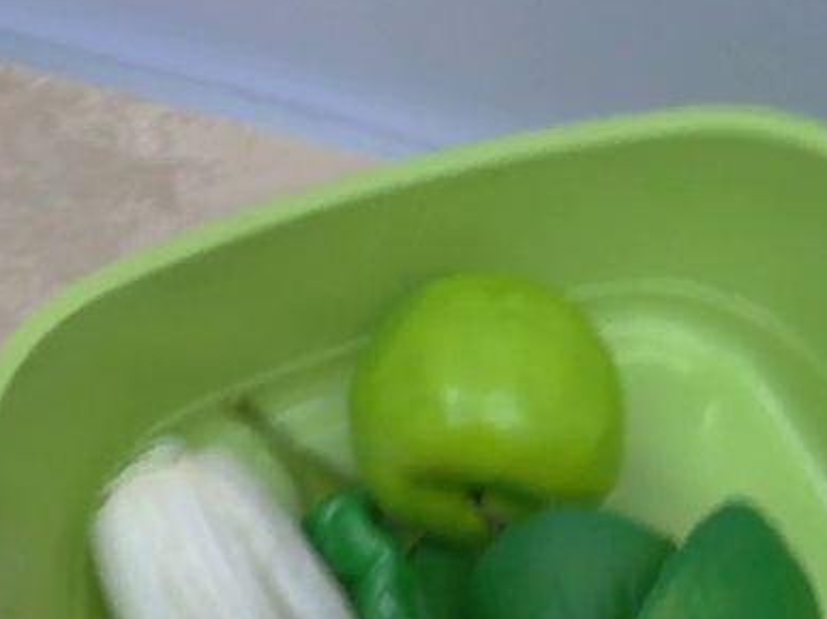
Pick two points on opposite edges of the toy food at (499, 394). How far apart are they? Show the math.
Real size ~ 7.4 cm
Opposite edges: (351, 443), (612, 358)
Size in pixels = sqrt((612 - 351)**2 + (443 - 358)**2) = 274 px
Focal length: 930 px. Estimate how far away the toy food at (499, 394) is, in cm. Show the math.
Depth = focal length * real size / size in pixels = 930 * 7.4 / 274 = 25.1 cm
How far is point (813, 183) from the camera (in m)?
0.26
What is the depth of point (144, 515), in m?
0.27
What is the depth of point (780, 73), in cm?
29.2
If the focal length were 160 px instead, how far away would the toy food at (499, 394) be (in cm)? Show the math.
Depth = focal length * real size / size in pixels = 160 * 7.4 / 274 = 4.3 cm
